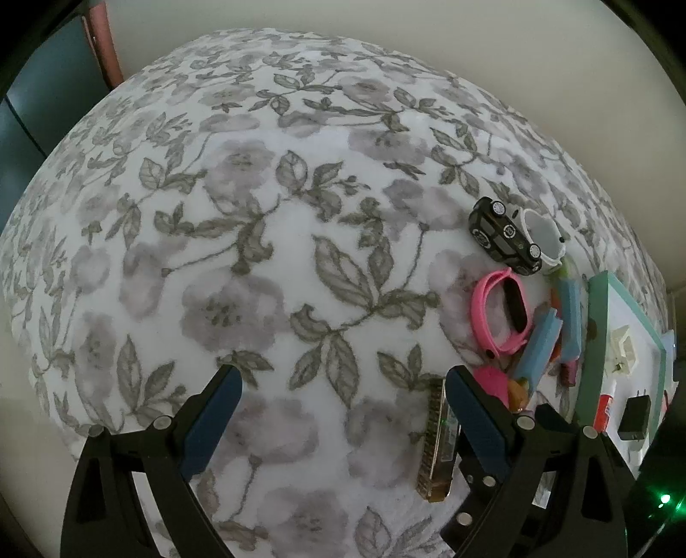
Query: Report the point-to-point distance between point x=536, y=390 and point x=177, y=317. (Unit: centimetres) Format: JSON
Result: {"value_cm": 27.2}
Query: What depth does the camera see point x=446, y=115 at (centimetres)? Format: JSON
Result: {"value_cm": 24.1}
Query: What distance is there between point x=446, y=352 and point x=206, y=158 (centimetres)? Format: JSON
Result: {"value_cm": 24.9}
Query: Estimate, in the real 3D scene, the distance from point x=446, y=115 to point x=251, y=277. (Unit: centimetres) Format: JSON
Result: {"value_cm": 28.2}
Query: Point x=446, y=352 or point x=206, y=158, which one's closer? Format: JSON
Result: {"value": "point x=446, y=352"}
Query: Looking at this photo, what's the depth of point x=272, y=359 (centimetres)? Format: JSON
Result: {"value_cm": 15.0}
